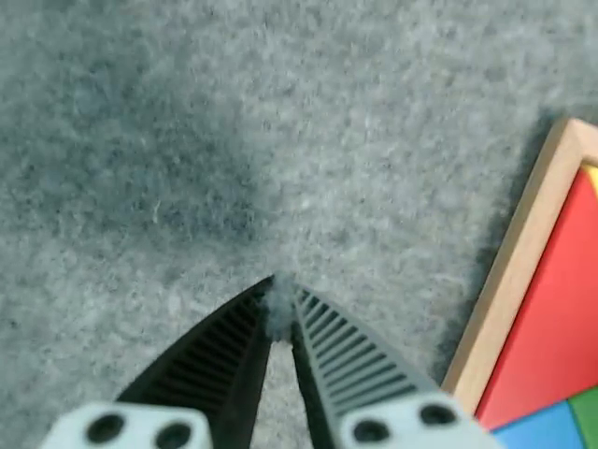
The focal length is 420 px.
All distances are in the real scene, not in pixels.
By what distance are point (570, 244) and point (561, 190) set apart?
1.9 cm

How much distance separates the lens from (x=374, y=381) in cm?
8.5

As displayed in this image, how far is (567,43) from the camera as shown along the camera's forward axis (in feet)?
0.527

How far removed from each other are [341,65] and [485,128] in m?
0.058

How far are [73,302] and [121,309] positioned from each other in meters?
0.017

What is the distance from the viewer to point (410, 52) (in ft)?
0.515

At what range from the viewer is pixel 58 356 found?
0.149 m

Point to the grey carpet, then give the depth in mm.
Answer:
(188, 140), 153 mm

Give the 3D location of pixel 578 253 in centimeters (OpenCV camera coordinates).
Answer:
(9.8, 0.9, 14.8)

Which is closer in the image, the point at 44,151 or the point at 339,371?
the point at 339,371

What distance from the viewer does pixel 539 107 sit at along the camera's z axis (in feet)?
0.522

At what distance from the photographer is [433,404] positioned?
0.249ft

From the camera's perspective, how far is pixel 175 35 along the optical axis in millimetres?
154

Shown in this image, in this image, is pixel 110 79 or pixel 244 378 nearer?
pixel 244 378

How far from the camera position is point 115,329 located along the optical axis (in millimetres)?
150

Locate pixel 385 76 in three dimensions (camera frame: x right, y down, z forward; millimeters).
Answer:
(32, -56, 156)

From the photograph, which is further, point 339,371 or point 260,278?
point 260,278

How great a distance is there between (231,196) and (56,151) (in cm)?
6.4
